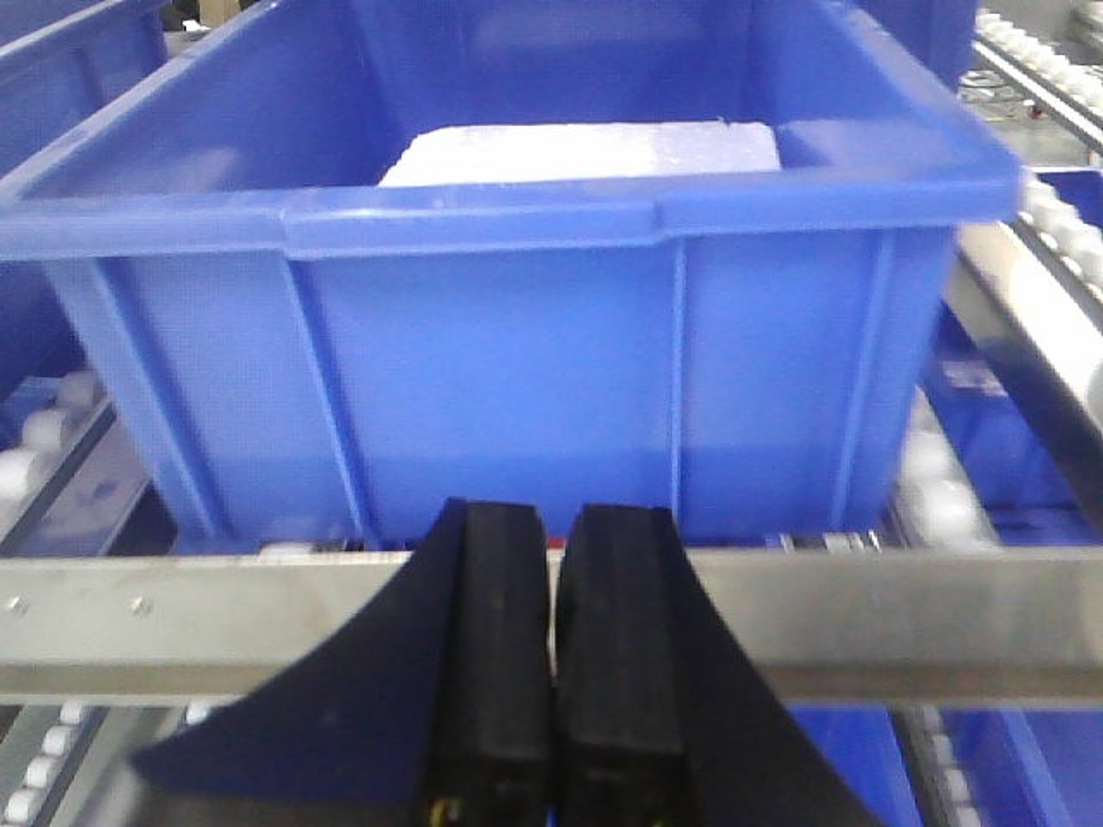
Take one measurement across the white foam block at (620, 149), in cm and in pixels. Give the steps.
Actual size ≈ 23.3 cm
Edges: (401, 157), (775, 145)
Apparent size = √((775 − 401)² + (157 − 145)²) = 374 px
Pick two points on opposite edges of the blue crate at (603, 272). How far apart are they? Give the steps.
Actual size ≈ 31.7 cm
Edges: (49, 272), (945, 272)
Apparent size = 945 − 49 = 896 px
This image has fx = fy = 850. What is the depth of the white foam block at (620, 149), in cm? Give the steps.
Distance = focal length × actual size ÷ apparent size = 850 × 23.3 ÷ 374 = 53.0 cm
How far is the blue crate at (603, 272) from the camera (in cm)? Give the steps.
Distance = focal length × actual size ÷ apparent size = 850 × 31.7 ÷ 896 = 30.1 cm
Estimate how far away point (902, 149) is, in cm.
32.6
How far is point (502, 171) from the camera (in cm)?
50.6
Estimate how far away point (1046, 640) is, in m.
0.341
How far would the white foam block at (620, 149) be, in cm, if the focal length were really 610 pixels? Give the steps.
Distance = focal length × actual size ÷ apparent size = 610 × 23.3 ÷ 374 = 38.0 cm
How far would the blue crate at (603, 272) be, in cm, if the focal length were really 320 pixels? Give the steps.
Distance = focal length × actual size ÷ apparent size = 320 × 31.7 ÷ 896 = 11.3 cm
